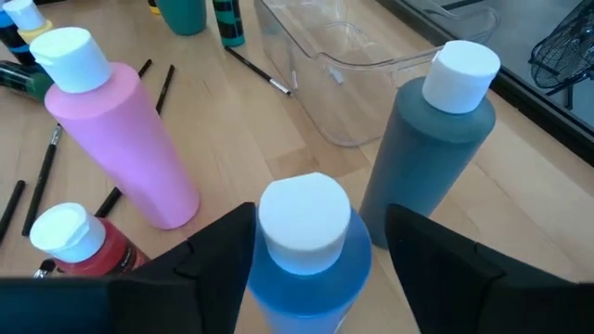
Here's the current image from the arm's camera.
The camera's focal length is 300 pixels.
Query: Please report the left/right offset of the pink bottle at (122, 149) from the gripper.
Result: 113 millimeters to the left
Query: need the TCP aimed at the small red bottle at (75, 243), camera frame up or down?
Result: down
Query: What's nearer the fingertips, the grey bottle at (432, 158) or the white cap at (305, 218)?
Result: the white cap
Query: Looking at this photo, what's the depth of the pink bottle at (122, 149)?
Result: about 177 millimeters
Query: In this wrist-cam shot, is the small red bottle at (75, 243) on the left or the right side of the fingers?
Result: left
